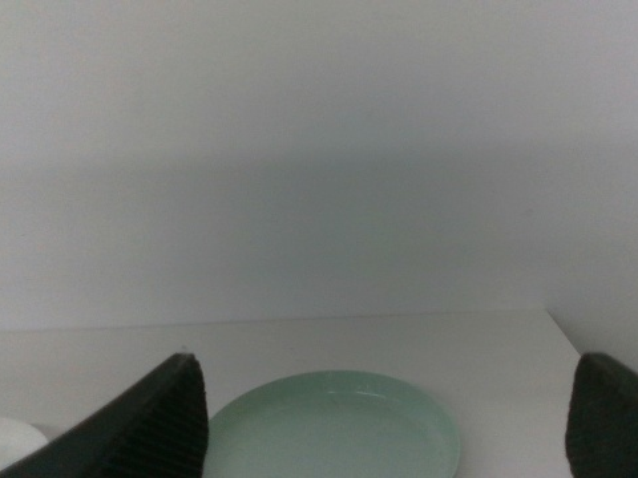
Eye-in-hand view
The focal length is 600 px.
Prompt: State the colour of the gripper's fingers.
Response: The gripper's fingers are black.

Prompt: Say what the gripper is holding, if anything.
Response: The gripper isn't holding anything.

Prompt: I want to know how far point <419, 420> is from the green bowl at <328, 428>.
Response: 7.1 centimetres.

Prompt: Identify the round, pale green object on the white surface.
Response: It is a plate or shallow bowl.

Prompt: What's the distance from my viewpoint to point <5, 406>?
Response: 54.4 centimetres.

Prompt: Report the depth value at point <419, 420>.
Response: 47.0 centimetres.

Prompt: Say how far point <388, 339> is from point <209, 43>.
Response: 34.6 centimetres.

